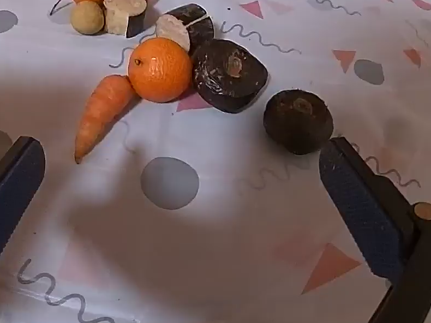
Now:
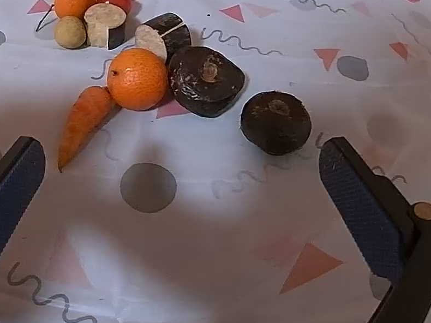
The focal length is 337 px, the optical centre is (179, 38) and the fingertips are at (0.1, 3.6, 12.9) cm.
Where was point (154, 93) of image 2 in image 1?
[178, 84]
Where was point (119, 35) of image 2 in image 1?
[138, 23]
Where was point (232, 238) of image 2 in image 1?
[253, 238]
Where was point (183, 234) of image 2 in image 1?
[202, 232]
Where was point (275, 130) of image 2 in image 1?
[298, 129]
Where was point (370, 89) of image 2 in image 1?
[385, 93]
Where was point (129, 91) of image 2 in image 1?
[152, 82]
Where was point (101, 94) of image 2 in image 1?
[121, 83]
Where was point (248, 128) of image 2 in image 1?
[271, 126]
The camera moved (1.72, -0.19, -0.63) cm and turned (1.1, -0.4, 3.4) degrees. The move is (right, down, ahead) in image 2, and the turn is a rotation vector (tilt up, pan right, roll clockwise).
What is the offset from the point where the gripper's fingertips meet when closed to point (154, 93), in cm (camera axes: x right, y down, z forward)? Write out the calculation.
Same point in image 1: (178, 84)
Lens distortion: small
Corrected for the turn = (178, 84) rotated by (-1.1, 0.4, -3.4) degrees = (183, 91)
Shift in x = 183 - 154 = 29 px
Pixels from centre = 183 - 179 = 4 px
Depth = (focal length · move right - pixels from centre · move ahead) / shift = (337 · 1.72 - 4 · (-0.63)) / 29 = (579.64 - (-2.52)) / 29 = 582.16 / 29 = 20.1 cm
Right of the camera = (x - centre x) · depth / focal length = (154 - 179) · 20.1 / 337 = -1.5 cm
Down from the camera = (y - centre y) · depth / focal length = (93 - 38) · 20.1 / 337 = 3.3 cm
From the fingertips = (right, down, depth) - fingertips = (-1.5, 3.3, 20.1) - (0.1, 3.6, 12.9) = (-1.6, -0.3, 7.2) cm
Between the fingers? no
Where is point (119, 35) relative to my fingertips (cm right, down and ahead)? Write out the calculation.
Same point in image 1: (138, 23)
Lens distortion: small
Corrected for the turn = (138, 23) rotated by (-1.1, 0.4, -3.4) degrees = (140, 32)
Shift in x = 140 - 119 = 21 px
Pixels from centre = 140 - 179 = -39 px
Depth = (focal length · move right - pixels from centre · move ahead) / shift = (337 · 1.72 - (-39) · (-0.63)) / 21 = (579.64 - 24.57) / 21 = 555.07 / 21 = 26.4 cm
Right of the camera = (x - centre x) · depth / focal length = (119 - 179) · 26.4 / 337 = -4.7 cm
Down from the camera = (y - centre y) · depth / focal length = (35 - 38) · 26.4 / 337 = -0.2 cm
From the fingertips = (right, down, depth) - fingertips = (-4.7, -0.2, 26.4) - (0.1, 3.6, 12.9) = (-4.8, -3.8, 13.5) cm
Between the fingers? no
